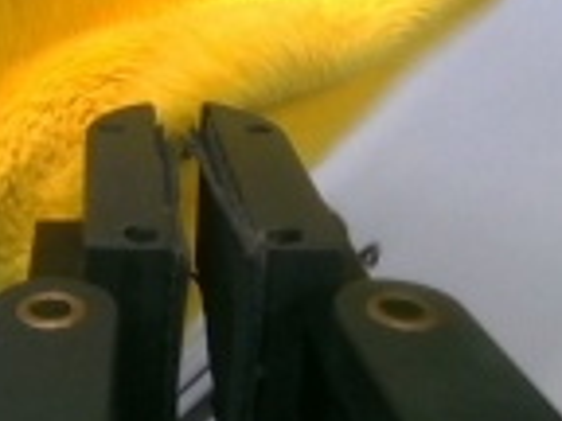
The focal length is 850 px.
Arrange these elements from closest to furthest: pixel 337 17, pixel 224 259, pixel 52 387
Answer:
pixel 52 387, pixel 224 259, pixel 337 17

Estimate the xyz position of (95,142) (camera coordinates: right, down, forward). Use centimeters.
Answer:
(-2.0, -0.7, 9.2)

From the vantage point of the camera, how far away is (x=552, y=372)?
0.365 meters

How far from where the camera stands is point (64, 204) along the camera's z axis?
99mm

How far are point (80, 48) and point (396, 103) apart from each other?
36.0 cm

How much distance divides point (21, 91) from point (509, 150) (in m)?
0.367

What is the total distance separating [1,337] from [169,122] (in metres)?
0.046

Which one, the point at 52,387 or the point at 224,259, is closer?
the point at 52,387

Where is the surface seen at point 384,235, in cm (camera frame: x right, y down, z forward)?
(4.3, 1.1, 40.0)

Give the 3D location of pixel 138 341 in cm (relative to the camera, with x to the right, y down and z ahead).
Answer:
(-1.3, 1.2, 7.8)

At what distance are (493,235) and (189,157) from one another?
319 mm

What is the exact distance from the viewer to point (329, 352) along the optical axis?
0.072 m

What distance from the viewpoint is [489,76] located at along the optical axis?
0.471 meters

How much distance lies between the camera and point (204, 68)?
0.108m

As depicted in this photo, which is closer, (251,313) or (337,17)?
(251,313)

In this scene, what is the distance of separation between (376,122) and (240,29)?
335mm

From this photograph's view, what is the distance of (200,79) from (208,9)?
14 millimetres

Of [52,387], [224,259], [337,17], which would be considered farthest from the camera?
[337,17]

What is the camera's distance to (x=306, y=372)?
0.263ft

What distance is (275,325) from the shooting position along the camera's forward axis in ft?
0.258

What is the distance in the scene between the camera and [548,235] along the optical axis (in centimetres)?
40.7

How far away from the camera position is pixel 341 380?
2.75 inches

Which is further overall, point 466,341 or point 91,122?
point 91,122
